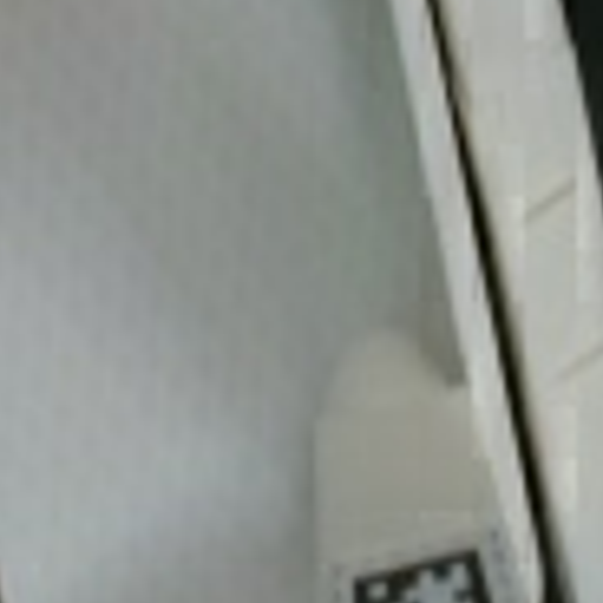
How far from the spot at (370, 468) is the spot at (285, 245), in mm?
about 46 mm
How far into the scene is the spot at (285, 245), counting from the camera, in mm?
about 228 mm
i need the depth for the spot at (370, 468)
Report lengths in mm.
about 193 mm
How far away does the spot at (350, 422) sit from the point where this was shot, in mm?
about 210 mm
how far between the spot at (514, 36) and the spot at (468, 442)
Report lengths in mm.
about 45 mm
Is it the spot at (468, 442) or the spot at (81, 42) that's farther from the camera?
the spot at (81, 42)
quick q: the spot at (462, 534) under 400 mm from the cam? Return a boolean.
true
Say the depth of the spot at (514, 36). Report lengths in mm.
about 196 mm
